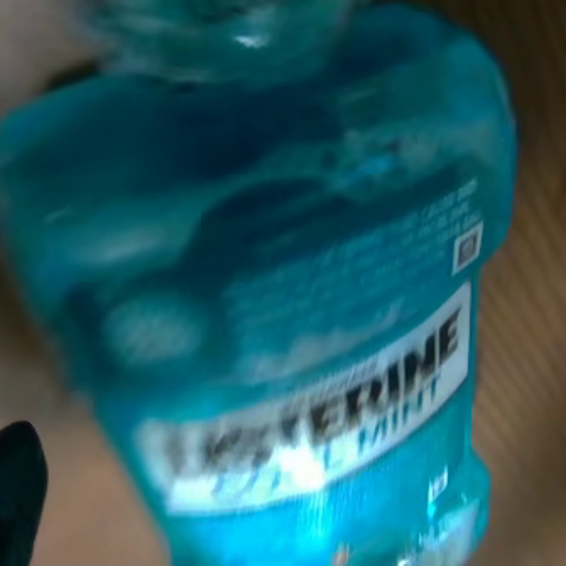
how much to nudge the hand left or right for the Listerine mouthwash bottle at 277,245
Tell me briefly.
Looks like 4 millimetres left.
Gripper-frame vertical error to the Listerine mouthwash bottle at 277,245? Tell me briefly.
Around 40 millimetres up, I think.
